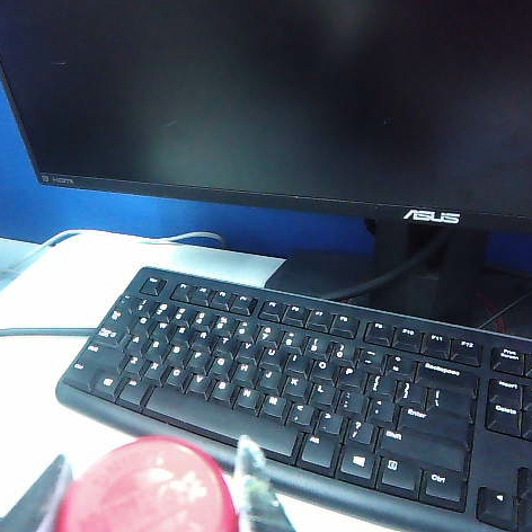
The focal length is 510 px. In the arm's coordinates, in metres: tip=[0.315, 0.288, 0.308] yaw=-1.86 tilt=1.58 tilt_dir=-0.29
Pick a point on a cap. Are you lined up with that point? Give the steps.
Cap: at (144, 489)
Where the gripper would land if it went straight down: (153, 459)
Error right in the picture ≈ 0.000 m
Error up in the picture ≈ -0.007 m
Picture right, in the arm's axes = (cos(yaw), sin(yaw)) = (cos(-1.86), sin(-1.86)) = (-0.285, -0.958)
Picture up, in the arm's axes = (-sin(yaw), cos(yaw)) = (0.958, -0.285)
Move = error right × picture right + error up × picture up = 0.000 × (-0.285, -0.958) + (-0.007) × (0.958, -0.285) = (-0.007, 0.002) m
New position = tip + move = (0.315, 0.288) + (-0.007, 0.002) = (0.308, 0.290) m
Length of the move = √((-0.007)² + 0.002²) = 0.007 m
Lined up (within 0.02 m)? 0.007 < 0.02, so yes
